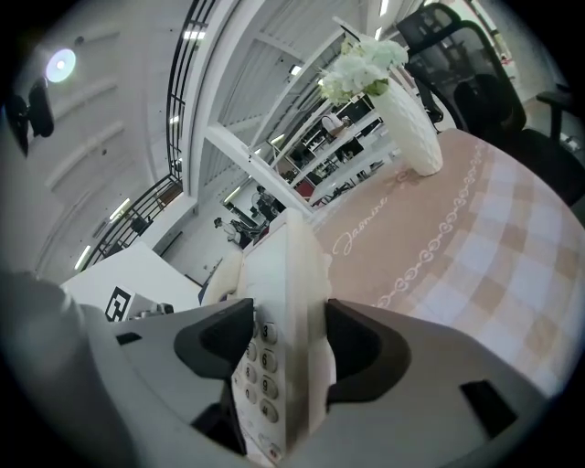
- Range to the surface at <384, 257>?
A) 0.37 metres
B) 0.09 metres
C) 0.19 metres
D) 0.05 metres
- C
- Based on this photo, what's the distance between the surface at <384, 257> and the surface at <218, 243>?
A) 11.22 metres
B) 4.94 metres
C) 7.44 metres
- B
- Estimate how far from the lens the surface at <203, 126> is.
A) 1.60 metres
B) 0.63 metres
C) 0.40 metres
D) 1.01 metres
- A
- I'd like the distance from the camera to the surface at <226, 136>.
A) 1.75 metres
B) 2.99 metres
- A
- How far are the surface at <226, 136> and the surface at <203, 126> from each other?
A) 0.22 metres
B) 0.81 metres
C) 0.43 metres
- C
- Estimate the camera's range to the surface at <302, 162>.
A) 6.04 metres
B) 12.45 metres
C) 25.66 metres
- A
- depth of the surface at <218, 243>
A) 1.20 metres
B) 8.30 metres
C) 2.29 metres
D) 4.35 metres
- D
